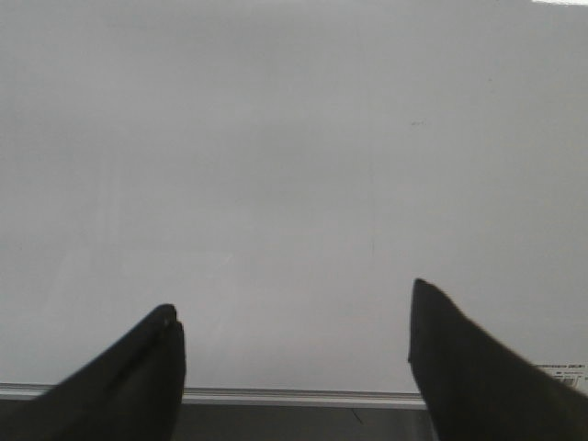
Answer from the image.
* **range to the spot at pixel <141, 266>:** 35 centimetres
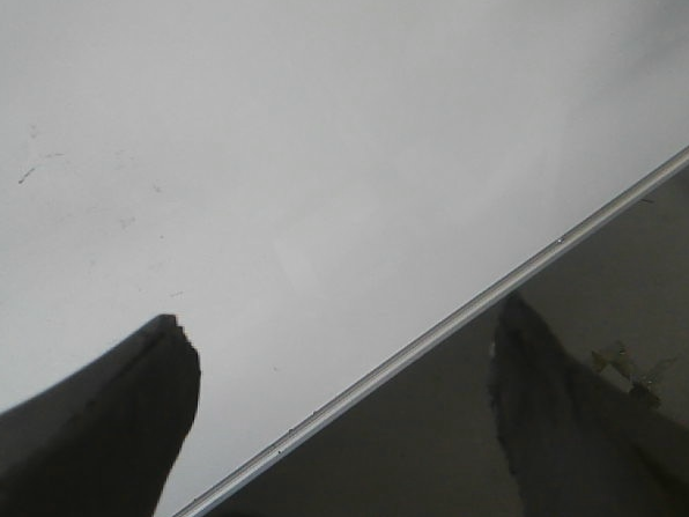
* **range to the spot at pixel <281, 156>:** 34 centimetres
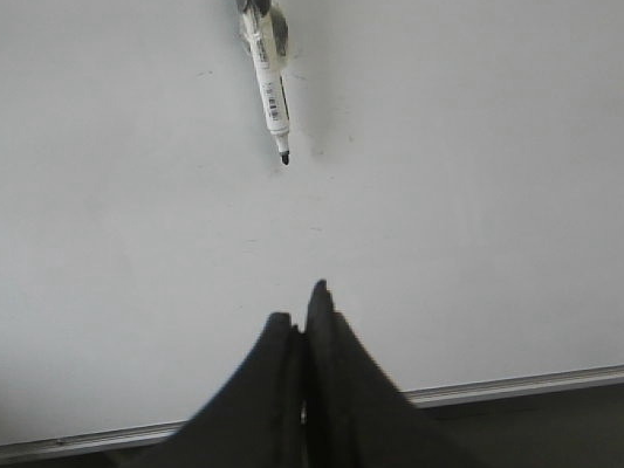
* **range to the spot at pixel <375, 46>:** 36 centimetres
